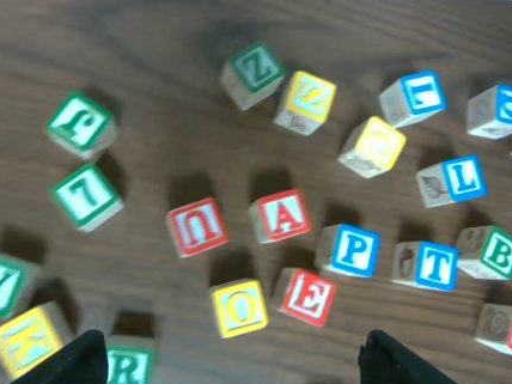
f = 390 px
How wide does the yellow block at pixel column 237, row 299 measure?
[A] 0.03 metres
[B] 0.02 metres
[A]
